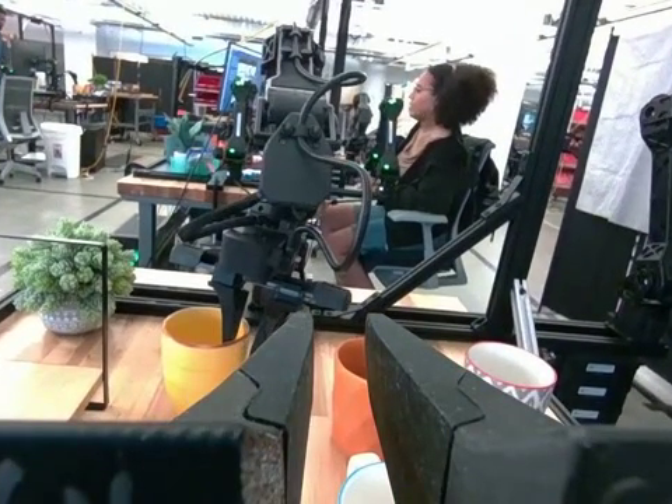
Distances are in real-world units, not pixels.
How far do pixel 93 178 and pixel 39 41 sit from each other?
4.699 ft

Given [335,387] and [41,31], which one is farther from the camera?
[41,31]

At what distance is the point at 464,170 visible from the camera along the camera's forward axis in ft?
6.34

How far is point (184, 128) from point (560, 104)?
1764 millimetres

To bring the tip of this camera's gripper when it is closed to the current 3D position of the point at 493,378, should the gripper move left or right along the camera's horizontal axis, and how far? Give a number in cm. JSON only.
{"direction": "right", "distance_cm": 14.4}

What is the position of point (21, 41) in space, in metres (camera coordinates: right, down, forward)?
(-3.122, -2.094, 4.266)

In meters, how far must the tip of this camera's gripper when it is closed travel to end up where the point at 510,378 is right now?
0.39

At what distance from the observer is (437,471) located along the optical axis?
2.62 inches

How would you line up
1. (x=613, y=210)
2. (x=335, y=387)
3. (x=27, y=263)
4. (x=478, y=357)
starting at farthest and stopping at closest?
(x=613, y=210), (x=27, y=263), (x=478, y=357), (x=335, y=387)

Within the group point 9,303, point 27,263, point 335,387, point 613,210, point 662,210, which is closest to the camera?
point 335,387

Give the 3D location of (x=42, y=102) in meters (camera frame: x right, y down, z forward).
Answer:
(-3.022, -1.536, 4.443)

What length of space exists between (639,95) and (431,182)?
1468 millimetres

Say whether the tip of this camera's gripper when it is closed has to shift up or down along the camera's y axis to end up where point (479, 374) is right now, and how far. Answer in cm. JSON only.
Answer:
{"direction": "down", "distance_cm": 9.8}

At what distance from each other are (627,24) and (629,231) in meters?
1.21

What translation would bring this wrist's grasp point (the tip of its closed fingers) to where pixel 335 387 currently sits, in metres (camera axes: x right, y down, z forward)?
(-0.004, 0.112, 0.332)

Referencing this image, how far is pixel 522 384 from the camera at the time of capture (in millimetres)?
435

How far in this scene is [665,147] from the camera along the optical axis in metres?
0.72

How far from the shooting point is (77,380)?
426 mm

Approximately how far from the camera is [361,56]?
166.51 inches

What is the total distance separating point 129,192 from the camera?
1617mm

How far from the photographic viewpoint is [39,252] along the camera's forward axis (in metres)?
0.53

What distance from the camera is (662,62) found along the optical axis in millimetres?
2414

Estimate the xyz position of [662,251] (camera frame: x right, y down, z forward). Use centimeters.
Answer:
(50.1, -0.1, 72.8)

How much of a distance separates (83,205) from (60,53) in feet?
5.47

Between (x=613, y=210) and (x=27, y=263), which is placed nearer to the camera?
(x=27, y=263)

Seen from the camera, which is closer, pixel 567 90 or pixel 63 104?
pixel 567 90

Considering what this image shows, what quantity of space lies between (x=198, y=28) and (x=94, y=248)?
4.48 metres
